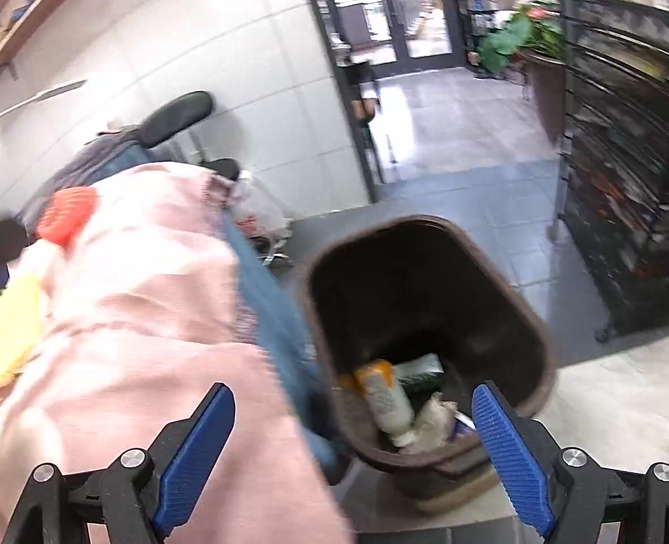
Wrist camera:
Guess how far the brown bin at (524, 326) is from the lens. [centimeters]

29.8 cm

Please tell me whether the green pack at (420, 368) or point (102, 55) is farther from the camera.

point (102, 55)

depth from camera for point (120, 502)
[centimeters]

5.3 cm

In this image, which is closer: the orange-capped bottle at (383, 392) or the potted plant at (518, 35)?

the orange-capped bottle

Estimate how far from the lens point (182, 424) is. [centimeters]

8.4 cm

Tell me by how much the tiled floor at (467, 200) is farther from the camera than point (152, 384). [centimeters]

117.9 cm

